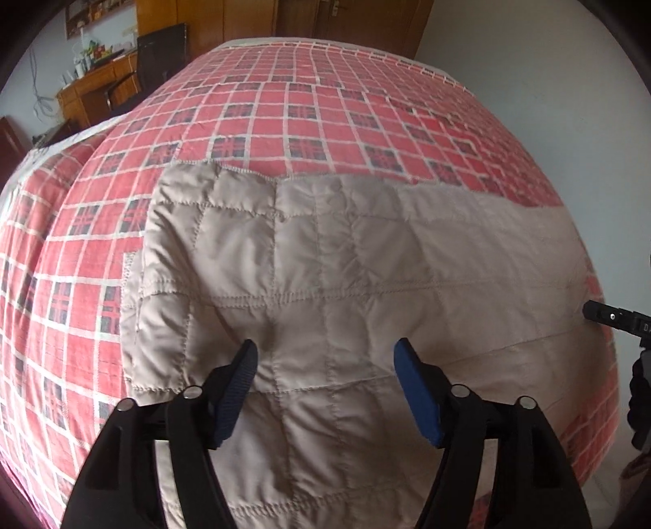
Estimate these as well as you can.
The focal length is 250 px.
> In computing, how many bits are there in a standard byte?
A standard byte has eight bits.
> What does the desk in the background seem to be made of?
The desk seems to be made of wood.
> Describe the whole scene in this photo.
A bed with a red plaid cover fills most of the view, and a beige quilted cloth is spread on top of it. Black gripper fingers with blue tips reach in from the bottom, and part of another black gripper shows at the right edge. A wooden desk and a dark chair stand in the background at the upper left.
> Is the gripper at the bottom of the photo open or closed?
It is open.
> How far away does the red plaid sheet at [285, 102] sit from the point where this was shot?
~30.6 centimeters
